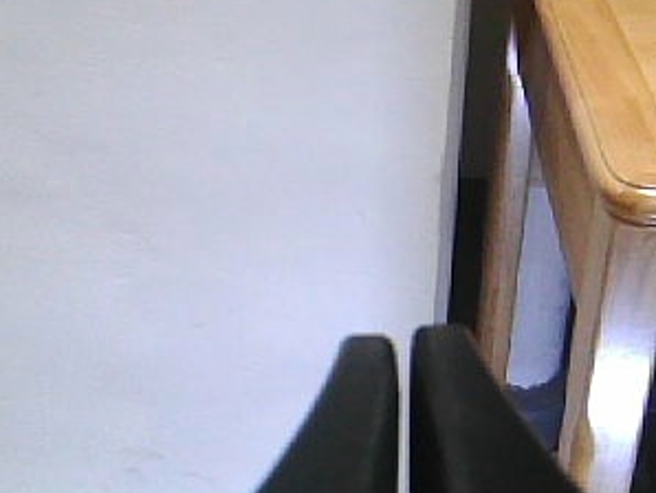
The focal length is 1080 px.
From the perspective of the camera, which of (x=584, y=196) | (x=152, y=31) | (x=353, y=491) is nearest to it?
(x=353, y=491)

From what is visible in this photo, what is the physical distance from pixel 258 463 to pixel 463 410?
96.5cm

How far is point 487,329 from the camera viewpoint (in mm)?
1070

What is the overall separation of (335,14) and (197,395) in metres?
0.387

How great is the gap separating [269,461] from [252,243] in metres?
0.240

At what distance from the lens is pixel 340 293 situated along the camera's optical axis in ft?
3.060

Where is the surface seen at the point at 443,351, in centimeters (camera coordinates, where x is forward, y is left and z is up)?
(11.4, -1.2, -1.1)

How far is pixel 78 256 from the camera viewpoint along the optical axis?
0.917 metres

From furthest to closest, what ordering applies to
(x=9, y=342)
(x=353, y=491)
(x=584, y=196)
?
(x=9, y=342), (x=584, y=196), (x=353, y=491)

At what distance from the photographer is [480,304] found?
108.4cm

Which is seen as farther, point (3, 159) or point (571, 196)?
point (3, 159)

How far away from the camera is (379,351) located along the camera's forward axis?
0.115 metres

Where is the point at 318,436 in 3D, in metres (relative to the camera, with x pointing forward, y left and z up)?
(0.096, 0.001, -0.016)

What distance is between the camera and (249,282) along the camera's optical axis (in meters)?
0.929

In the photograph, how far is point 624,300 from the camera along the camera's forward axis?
1.918 feet

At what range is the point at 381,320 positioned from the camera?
37.27 inches

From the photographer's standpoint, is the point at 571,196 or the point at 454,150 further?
the point at 454,150

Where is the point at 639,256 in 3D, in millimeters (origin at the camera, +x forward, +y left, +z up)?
(566, -163, -6)

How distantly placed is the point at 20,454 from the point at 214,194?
1.113 feet

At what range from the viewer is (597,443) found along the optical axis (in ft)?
2.135

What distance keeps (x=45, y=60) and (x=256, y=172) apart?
0.591ft

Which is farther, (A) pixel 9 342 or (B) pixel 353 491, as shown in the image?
(A) pixel 9 342

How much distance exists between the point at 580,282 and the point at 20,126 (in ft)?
1.503
